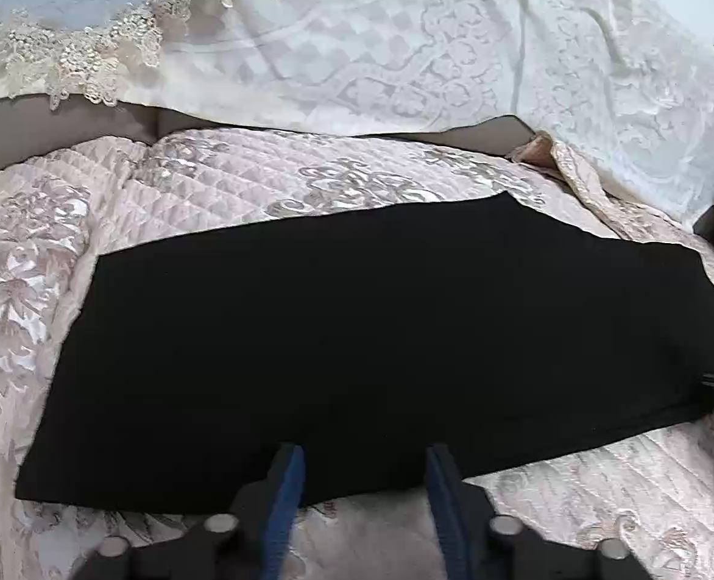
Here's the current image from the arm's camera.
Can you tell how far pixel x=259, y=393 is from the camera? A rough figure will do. 0.13 metres
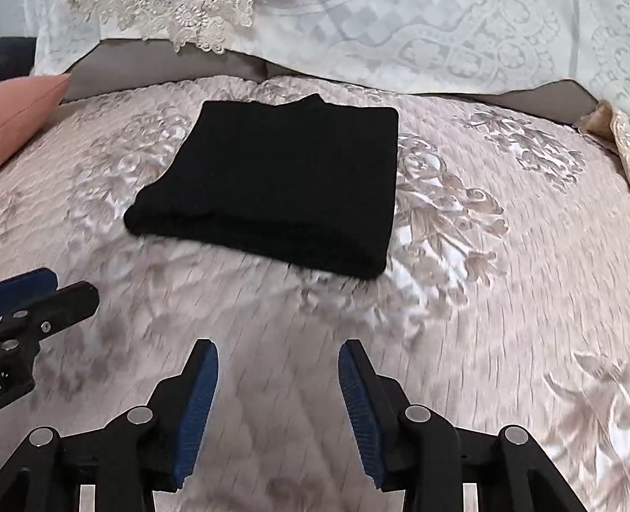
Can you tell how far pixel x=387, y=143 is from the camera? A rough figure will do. 0.28 metres
